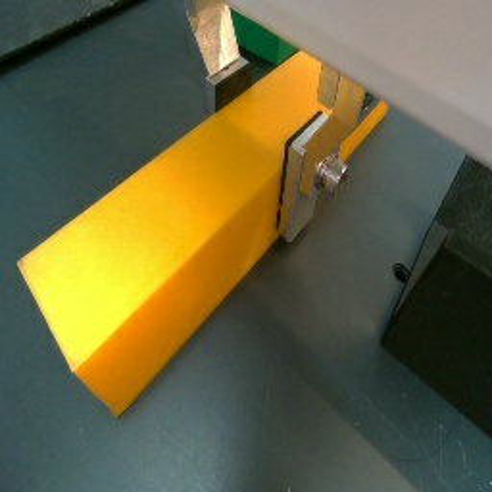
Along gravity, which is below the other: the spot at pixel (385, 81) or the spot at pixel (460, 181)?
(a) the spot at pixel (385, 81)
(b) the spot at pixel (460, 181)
(b) the spot at pixel (460, 181)
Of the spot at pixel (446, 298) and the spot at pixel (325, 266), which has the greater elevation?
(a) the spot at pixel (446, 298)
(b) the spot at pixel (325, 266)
(a) the spot at pixel (446, 298)
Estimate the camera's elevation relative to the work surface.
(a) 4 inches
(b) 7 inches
(a) 4 inches
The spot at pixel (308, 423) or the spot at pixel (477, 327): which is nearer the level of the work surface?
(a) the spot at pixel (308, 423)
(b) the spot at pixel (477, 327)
(a) the spot at pixel (308, 423)
